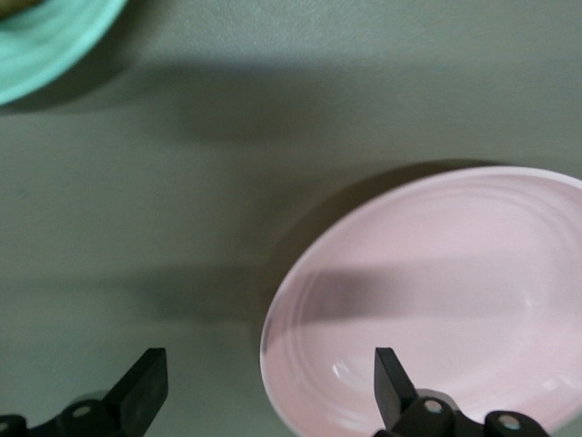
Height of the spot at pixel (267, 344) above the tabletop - 2.5 cm.
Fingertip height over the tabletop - 3.7 cm.
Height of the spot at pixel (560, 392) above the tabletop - 2.1 cm.
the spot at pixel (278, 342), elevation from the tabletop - 2.0 cm.
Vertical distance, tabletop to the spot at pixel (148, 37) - 0.0 cm.
